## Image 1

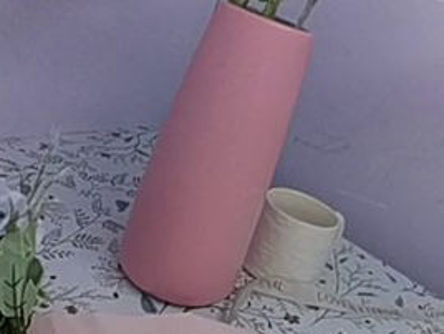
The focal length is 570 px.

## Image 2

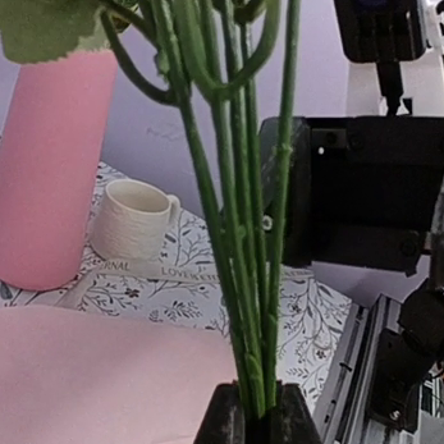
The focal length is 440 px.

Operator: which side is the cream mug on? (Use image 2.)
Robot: Left.
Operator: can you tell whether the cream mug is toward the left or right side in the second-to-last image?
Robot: Right.
